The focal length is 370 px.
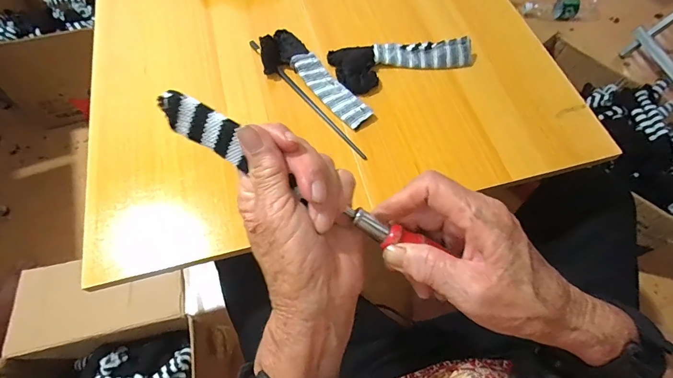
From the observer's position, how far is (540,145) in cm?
42.2

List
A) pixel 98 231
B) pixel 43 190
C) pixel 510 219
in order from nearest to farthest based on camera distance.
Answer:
pixel 510 219 < pixel 98 231 < pixel 43 190

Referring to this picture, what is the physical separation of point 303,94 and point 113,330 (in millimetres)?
482

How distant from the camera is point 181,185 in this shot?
409mm

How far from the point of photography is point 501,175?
1.342 ft

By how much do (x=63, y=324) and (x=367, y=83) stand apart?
612 mm

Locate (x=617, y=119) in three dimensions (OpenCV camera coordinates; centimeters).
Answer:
(62.2, -15.4, 81.2)

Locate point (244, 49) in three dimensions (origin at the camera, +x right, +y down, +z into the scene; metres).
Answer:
(-0.126, -0.191, 0.500)

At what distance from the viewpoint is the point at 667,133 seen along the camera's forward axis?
0.76m

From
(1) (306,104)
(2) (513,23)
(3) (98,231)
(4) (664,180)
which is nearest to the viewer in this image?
(3) (98,231)

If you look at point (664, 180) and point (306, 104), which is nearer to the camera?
point (306, 104)

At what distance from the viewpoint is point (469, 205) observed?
8.50 inches

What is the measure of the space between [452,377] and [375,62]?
370mm

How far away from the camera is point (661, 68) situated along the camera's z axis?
1.07 metres

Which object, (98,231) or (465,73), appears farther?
(465,73)

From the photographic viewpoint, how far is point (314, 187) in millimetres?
209

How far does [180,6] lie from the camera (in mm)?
550

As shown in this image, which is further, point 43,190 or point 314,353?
point 43,190

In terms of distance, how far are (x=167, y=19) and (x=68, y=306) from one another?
0.49 metres

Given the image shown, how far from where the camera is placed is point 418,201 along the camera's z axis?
9.06 inches

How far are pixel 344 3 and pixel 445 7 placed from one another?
15.0 centimetres

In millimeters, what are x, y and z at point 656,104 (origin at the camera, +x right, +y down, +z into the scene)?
(698, -184, 797)

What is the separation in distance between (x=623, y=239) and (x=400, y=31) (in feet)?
1.41
